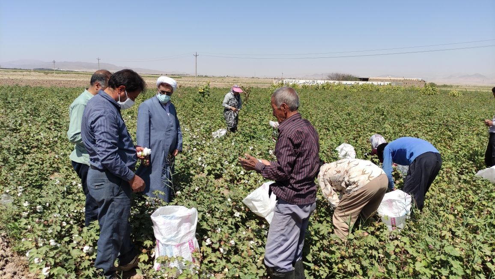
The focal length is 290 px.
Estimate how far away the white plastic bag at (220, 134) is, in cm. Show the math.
Opposite edges: (212, 136), (226, 129)
Real size ≈ 35.2 cm
Size in pixels = √((226 − 212)² + (136 − 129)²) = 16 px
Depth = focal length × real size ÷ size in pixels = 290 × 35.2 ÷ 16 = 638.0 cm
